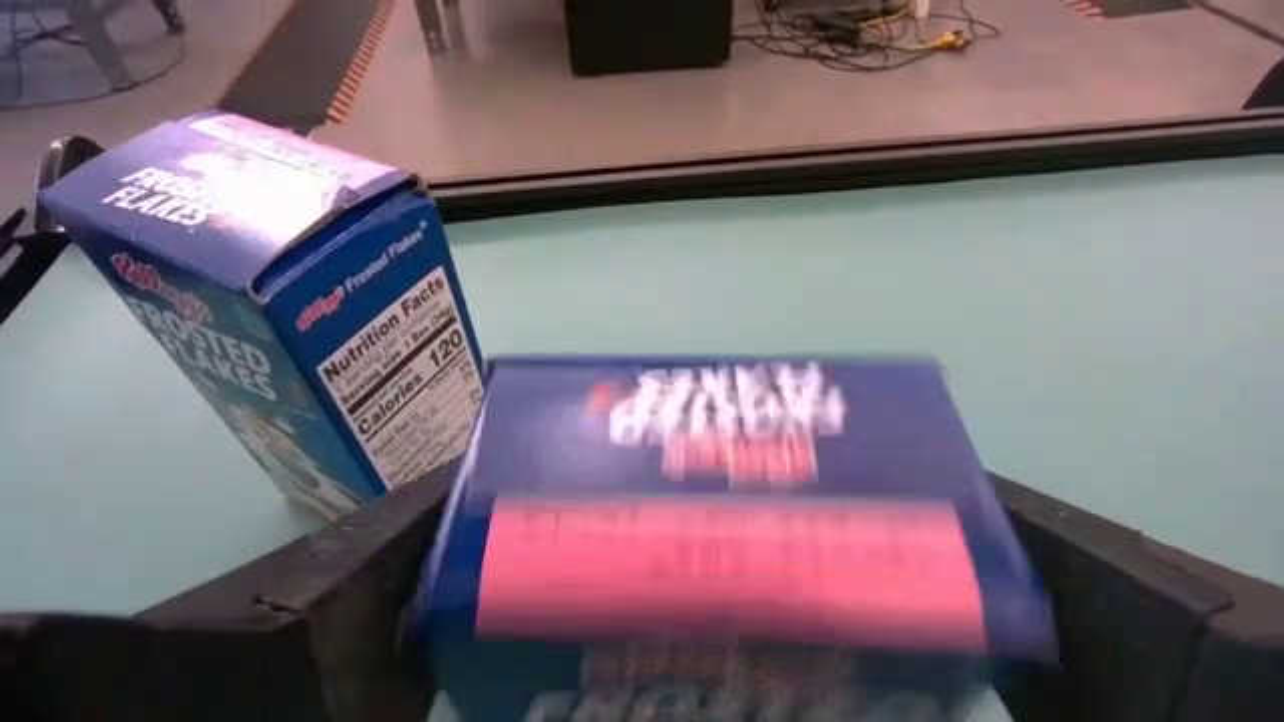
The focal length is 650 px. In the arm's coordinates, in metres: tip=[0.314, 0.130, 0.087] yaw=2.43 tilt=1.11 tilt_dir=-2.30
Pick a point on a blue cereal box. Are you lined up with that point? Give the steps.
Blue cereal box: at (729, 552)
Spot straight below the gripper: (707, 481)
Gap right in the picture ≈ -0.003 m
Gap up in the picture ≈ -0.029 m
Picture right, in the arm's axes = (cos(yaw), sin(yaw)) = (cos(2.43), sin(2.43)) = (-0.757, 0.653)
Picture up, in the arm's axes = (-sin(yaw), cos(yaw)) = (-0.653, -0.757)
Move = gap right × picture right + gap up × picture up = -0.003 × (-0.757, 0.653) + (-0.029) × (-0.653, -0.757) = (0.021, 0.020) m
New position = tip + move = (0.314, 0.130) + (0.021, 0.020) = (0.335, 0.150) m
Distance to move = √(0.021² + 0.020²) = 0.029 m
Lined up (within 0.02 m)? 0.029 ≥ 0.02, so no
